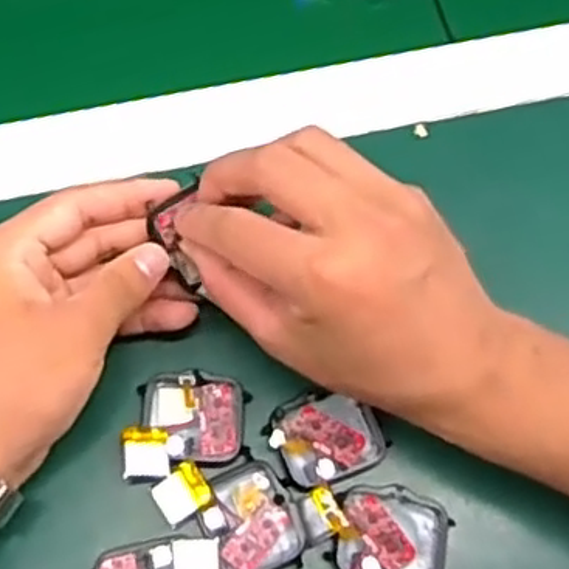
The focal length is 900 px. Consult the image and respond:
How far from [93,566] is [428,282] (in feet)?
0.57

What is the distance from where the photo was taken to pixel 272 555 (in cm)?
36.9

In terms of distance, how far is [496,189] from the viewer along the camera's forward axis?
45.4 cm

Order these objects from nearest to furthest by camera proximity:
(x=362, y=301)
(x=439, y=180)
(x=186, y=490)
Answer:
(x=362, y=301)
(x=186, y=490)
(x=439, y=180)

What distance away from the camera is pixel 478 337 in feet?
1.13

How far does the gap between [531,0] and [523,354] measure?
1.623 feet

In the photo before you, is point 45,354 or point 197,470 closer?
point 45,354

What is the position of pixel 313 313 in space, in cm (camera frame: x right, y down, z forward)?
(1.0, 1.0, 31.4)

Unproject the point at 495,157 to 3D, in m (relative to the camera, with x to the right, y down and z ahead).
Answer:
(0.103, -0.063, 0.453)

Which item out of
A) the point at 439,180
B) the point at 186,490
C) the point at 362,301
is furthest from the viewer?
the point at 439,180

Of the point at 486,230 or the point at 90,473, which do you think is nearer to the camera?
the point at 90,473

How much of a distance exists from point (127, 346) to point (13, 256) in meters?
0.08

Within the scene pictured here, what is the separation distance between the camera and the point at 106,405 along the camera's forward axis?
1.257ft

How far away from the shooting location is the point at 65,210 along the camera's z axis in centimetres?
35.0

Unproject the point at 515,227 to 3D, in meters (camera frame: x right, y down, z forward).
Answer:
(0.113, -0.028, 0.454)

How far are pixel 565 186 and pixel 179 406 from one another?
0.22 metres

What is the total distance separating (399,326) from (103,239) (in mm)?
130

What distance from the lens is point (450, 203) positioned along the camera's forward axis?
45.2 cm

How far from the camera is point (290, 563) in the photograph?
37.0cm

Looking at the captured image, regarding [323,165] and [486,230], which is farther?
[486,230]

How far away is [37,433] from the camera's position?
32.8 centimetres

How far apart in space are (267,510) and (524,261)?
0.18 meters

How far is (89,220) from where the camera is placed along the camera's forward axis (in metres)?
0.36
